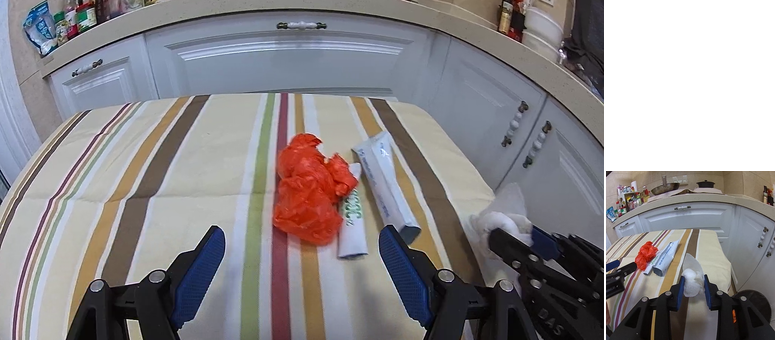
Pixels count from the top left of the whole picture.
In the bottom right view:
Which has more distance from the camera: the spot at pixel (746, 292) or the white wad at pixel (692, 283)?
the spot at pixel (746, 292)
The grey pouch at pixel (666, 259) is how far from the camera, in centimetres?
about 18.5 cm
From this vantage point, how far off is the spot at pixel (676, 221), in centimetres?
about 57.6 cm
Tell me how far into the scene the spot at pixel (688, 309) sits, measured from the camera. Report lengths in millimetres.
about 111 mm
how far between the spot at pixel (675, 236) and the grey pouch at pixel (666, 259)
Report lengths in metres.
about 0.157 m
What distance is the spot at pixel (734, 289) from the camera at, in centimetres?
about 64.5 cm
